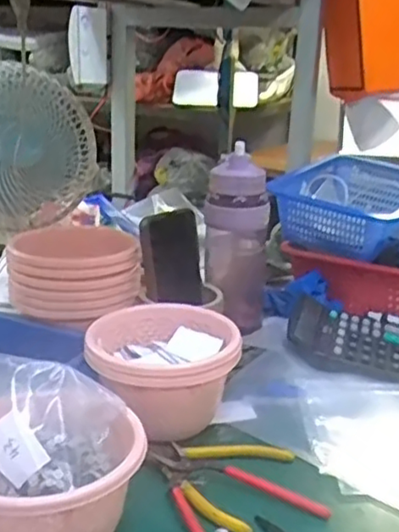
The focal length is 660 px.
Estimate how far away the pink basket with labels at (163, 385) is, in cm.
66.3
